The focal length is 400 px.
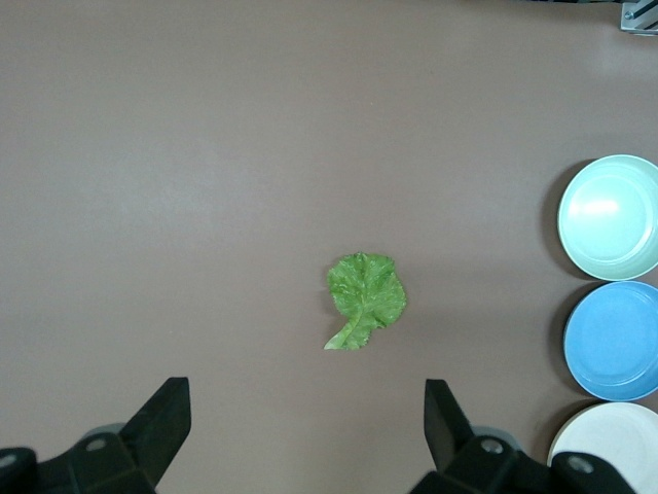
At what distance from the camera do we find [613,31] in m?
0.629

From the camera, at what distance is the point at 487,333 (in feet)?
2.125

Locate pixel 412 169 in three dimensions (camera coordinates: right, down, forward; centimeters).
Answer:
(12.6, -12.9, 62.6)

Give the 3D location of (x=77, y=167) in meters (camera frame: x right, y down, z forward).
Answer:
(-0.385, -0.127, 0.598)

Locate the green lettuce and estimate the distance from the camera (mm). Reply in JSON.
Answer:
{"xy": [364, 296], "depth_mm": 618}

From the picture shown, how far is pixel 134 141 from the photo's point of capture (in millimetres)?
600

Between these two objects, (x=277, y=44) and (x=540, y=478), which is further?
(x=277, y=44)

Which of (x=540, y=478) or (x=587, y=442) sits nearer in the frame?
(x=540, y=478)

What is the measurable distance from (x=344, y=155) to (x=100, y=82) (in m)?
0.383

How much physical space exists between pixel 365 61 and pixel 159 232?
411mm

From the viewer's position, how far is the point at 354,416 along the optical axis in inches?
25.36

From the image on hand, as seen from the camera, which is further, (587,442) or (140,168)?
(587,442)

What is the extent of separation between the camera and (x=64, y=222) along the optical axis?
60.2 centimetres

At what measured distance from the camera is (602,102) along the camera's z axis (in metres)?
0.635

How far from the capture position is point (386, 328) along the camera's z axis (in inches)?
25.11

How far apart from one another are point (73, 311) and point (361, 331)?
447 mm

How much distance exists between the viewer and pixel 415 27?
2.010 ft

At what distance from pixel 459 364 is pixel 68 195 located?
0.667m
